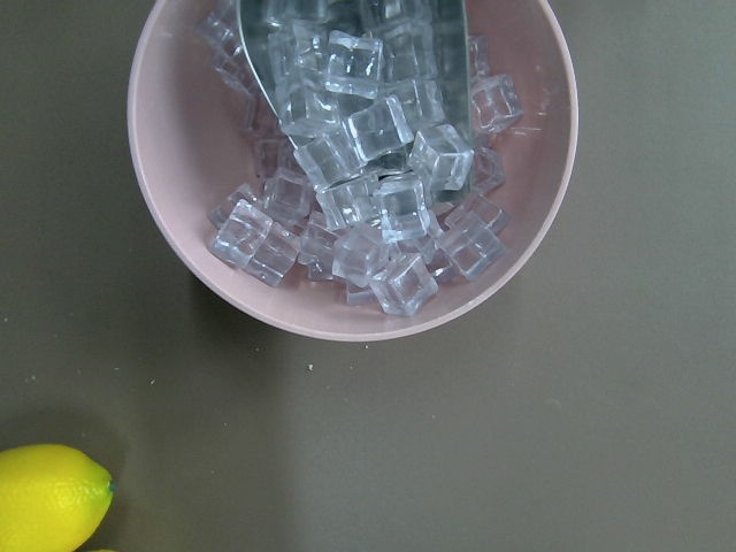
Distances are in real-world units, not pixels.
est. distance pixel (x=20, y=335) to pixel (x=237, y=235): 174mm
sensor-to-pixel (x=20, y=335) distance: 331mm
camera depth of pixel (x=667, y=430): 347mm
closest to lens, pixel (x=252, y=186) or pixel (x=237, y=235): pixel (x=237, y=235)
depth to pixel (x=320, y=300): 286mm
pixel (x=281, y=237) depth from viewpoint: 277mm
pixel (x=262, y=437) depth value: 339mm
